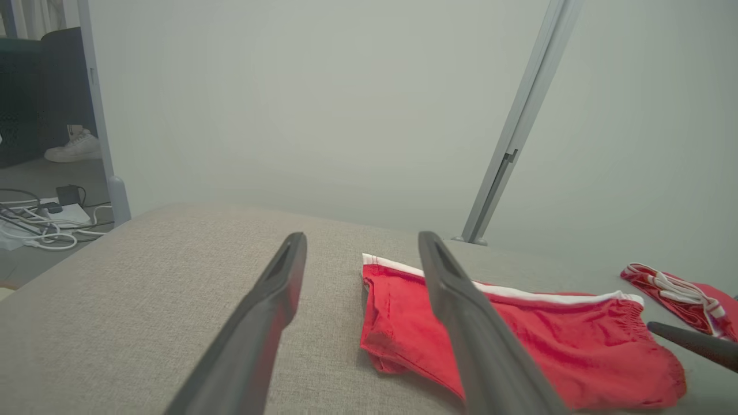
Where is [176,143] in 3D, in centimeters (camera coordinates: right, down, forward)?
(-43.8, -13.4, 64.4)

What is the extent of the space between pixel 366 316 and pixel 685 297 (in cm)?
49.4

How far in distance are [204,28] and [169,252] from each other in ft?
1.533

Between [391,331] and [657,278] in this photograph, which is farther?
[657,278]

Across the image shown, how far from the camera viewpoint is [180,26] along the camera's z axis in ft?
1.782

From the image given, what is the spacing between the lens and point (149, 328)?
0.758 ft

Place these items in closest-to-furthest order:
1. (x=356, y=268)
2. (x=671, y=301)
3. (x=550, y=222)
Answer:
(x=356, y=268)
(x=671, y=301)
(x=550, y=222)

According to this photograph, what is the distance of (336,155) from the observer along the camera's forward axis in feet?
2.201

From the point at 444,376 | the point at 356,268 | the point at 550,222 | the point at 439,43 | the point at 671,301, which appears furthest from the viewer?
the point at 550,222

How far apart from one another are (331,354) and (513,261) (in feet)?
1.102

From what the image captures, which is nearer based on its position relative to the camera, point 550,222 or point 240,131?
point 240,131

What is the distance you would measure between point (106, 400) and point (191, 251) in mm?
179

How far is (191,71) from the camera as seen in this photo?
1.903 ft

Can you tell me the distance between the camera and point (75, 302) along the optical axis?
242 mm

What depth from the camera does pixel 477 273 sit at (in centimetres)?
38.6

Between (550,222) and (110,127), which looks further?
(550,222)

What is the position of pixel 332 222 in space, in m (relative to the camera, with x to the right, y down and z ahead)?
(-0.057, 0.035, 0.469)

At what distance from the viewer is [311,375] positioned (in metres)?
0.217

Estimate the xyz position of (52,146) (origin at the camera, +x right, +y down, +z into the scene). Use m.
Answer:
(-1.543, -0.272, 1.315)

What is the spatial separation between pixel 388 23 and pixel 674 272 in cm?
106.6

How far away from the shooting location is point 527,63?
599mm

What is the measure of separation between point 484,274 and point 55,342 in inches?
17.33

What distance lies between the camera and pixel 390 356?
0.211m
